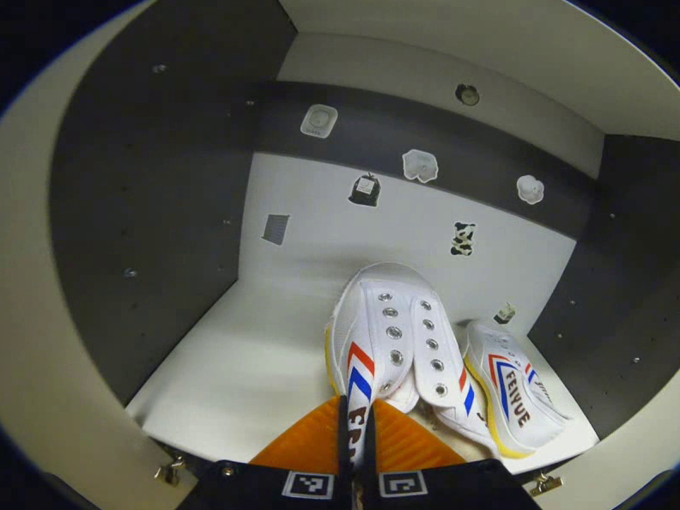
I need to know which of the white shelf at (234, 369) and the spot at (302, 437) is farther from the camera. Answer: the white shelf at (234, 369)
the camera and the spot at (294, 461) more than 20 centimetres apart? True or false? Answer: false
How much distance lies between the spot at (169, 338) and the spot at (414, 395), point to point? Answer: approx. 20.7 centimetres
